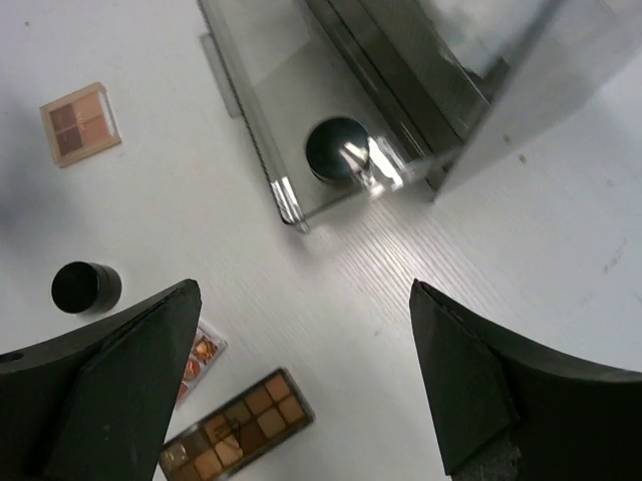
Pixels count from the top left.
Verify: width of the brown-pink palette at [81, 129] > 4 centimetres?
A) No
B) Yes
B) Yes
Give me the depth of the brown-pink palette at [81, 129].
A) 39 centimetres
B) 61 centimetres
A) 39 centimetres
